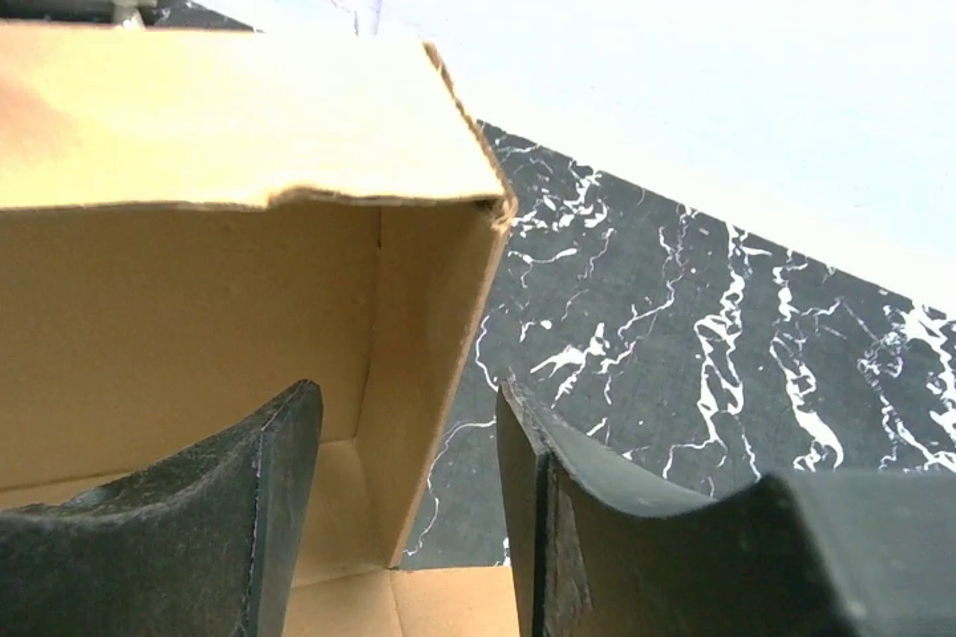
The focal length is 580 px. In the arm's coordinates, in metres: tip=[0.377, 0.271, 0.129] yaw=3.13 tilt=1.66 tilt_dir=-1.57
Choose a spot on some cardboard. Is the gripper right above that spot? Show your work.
Cardboard: at (259, 259)
Going straight down, the gripper lands at: (405, 392)
Offset right in the picture ≈ -0.043 m
Offset up in the picture ≈ 0.035 m
Picture right, in the arm's axes = (cos(yaw), sin(yaw)) = (cos(3.13), sin(3.13)) = (-1.000, 0.012)
Picture up, in the arm's axes = (-sin(yaw), cos(yaw)) = (-0.012, -1.000)
Move = offset right × picture right + offset up × picture up = -0.043 × (-1.000, 0.012) + 0.035 × (-0.012, -1.000) = (0.043, -0.036) m
New position = tip + move = (0.377, 0.271) + (0.043, -0.036) = (0.420, 0.235) m
Length of the move = √(0.043² + (-0.036)²) = 0.056 m
Lined up (within 0.02 m)? 0.056 ≥ 0.02, so no
